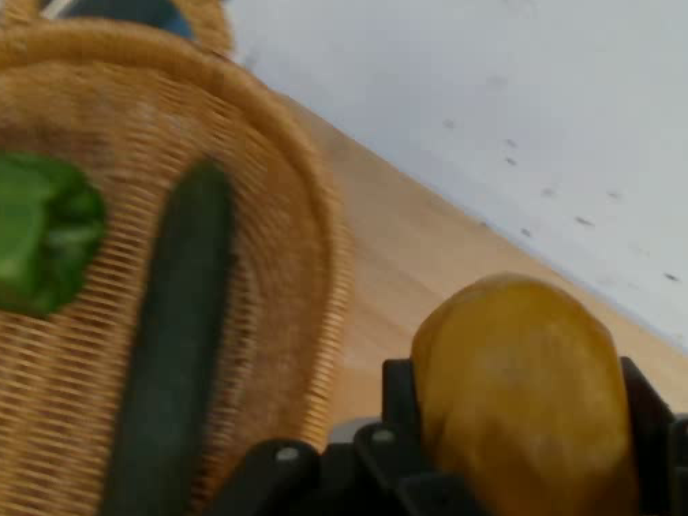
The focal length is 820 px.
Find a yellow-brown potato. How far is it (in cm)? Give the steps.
Position in the image: (527, 402)
Edge pixels: (421, 420), (627, 394)
Size in pixels = √((627 − 421)² + (420 − 394)²) = 208 px
True size ≈ 3.8 cm
Distance from the camera = focal length × true size / size in pixels = 820 × 3.8 / 208 = 15.0 cm
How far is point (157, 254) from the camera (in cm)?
37.8
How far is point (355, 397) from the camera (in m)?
0.393
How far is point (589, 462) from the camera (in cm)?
14.2
